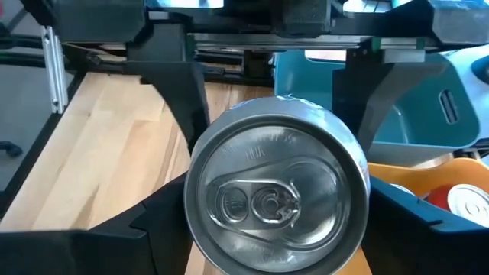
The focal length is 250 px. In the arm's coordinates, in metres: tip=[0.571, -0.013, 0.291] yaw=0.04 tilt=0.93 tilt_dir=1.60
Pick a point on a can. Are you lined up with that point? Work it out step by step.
Can: at (277, 183)
Going straight down, the gripper lands at: (273, 179)
Gap right in the picture ≈ -0.002 m
Gap up in the picture ≈ -0.012 m
Picture right, in the arm's axes = (cos(yaw), sin(yaw)) = (cos(0.04), sin(0.04)) = (0.999, 0.040)
Picture up, in the arm's axes = (-sin(yaw), cos(yaw)) = (-0.040, 0.999)
Move = gap right · picture right + gap up · picture up = -0.002 · (0.999, 0.040) + (-0.012) · (-0.040, 0.999) = (-0.002, -0.012) m
Target = tip + move = (0.571, -0.013) + (-0.002, -0.012) = (0.569, -0.025) m
Length of the move = √((-0.002)² + (-0.012)²) = 0.012 m
Lined up (within 0.02 m)? 0.012 < 0.02, so yes
